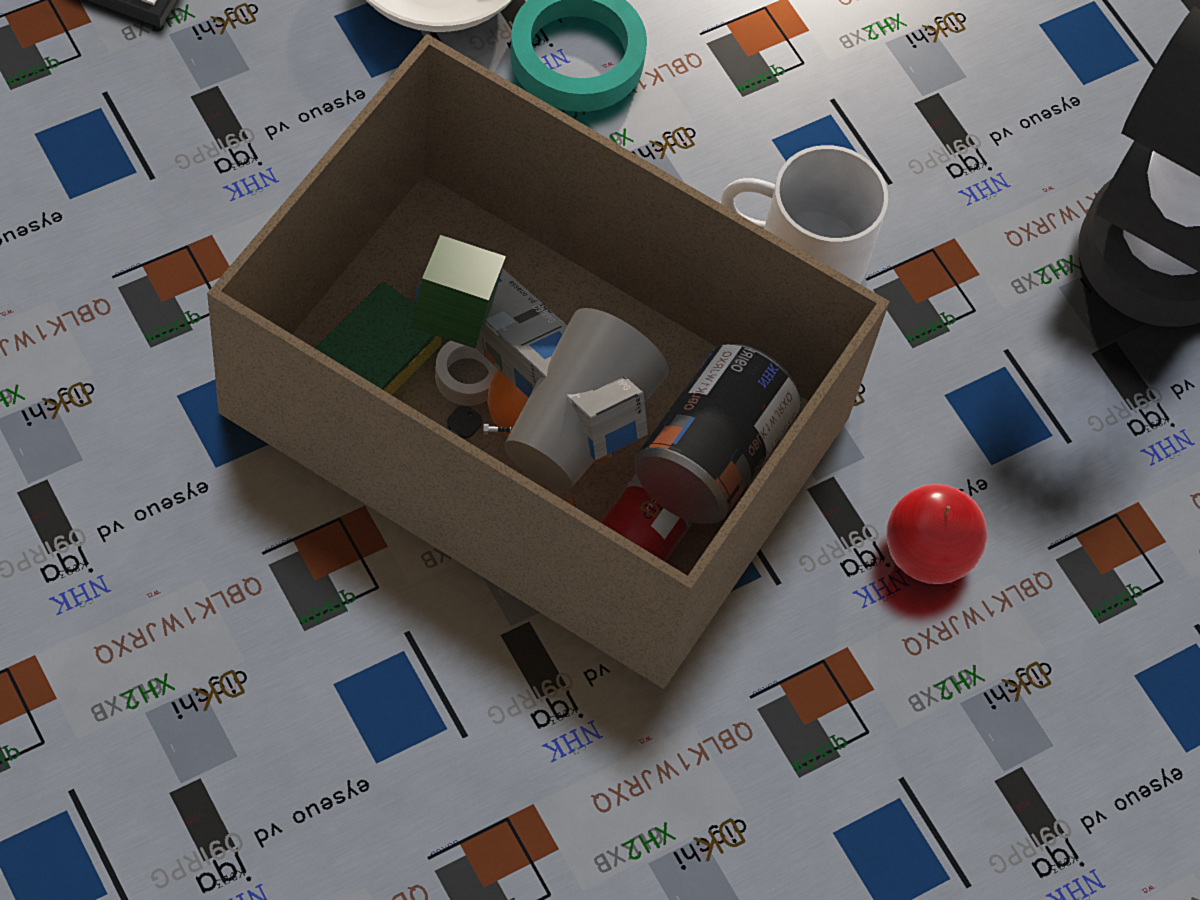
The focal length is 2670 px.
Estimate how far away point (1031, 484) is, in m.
1.95
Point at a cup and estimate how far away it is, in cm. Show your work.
Location: (577, 370)
Opposite edges: (518, 464), (634, 328)
Size in pixels = √((634 − 518)² + (464 − 328)²) = 179 px
Actual size ≈ 12.1 cm
Distance = focal length × actual size ÷ size in pixels = 2670 × 12.1 ÷ 179 = 180.5 cm
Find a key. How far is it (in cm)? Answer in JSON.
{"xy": [464, 422], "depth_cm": 193.3}
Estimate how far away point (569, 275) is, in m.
2.00
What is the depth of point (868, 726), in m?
1.86
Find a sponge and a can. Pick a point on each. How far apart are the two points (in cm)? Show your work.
Sponge: at (380, 340), depth ≈ 192.9 cm
Can: at (717, 433), depth ≈ 180.5 cm
Gap across the image ≈ 24.8 cm
Depth gap = 192.9 − 180.5 = 12.4 cm
Straight-line distance = √(gap across the image² + depth gap²) = √(24.8² + 12.4²) = 27.7 cm
